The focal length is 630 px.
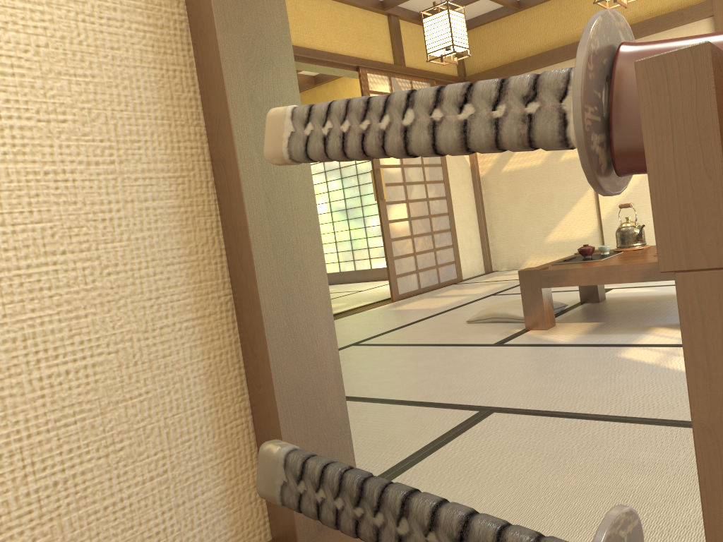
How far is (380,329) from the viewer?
446 centimetres

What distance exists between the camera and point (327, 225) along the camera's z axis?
9.35 meters

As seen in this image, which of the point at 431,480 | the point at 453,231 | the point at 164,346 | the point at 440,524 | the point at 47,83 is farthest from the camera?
the point at 453,231

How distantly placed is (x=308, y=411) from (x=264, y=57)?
0.69 m

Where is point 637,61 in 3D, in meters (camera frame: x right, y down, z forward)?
(0.08, -0.06, 0.18)

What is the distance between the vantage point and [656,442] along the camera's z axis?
68.6 inches

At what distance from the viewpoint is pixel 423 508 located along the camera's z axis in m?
0.40

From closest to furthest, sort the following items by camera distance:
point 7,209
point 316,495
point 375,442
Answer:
1. point 316,495
2. point 7,209
3. point 375,442

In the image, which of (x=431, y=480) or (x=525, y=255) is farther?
(x=525, y=255)

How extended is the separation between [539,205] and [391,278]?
7.46ft

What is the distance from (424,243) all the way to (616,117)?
6.30m

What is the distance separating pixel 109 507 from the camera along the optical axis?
982mm

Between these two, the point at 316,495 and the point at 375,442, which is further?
the point at 375,442

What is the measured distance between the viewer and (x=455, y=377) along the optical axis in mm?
2777

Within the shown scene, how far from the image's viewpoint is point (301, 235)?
124cm

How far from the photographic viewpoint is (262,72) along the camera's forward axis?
1.20 meters

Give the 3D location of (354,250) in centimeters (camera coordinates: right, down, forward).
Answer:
(-11, -30, 907)

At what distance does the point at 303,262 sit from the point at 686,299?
3.53 ft

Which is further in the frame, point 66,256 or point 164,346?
point 164,346

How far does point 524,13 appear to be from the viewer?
6990 mm

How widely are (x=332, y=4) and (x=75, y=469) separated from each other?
18.6ft

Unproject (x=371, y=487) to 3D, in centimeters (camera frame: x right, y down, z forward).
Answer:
(1, 15, 43)

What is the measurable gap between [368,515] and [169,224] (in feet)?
2.62
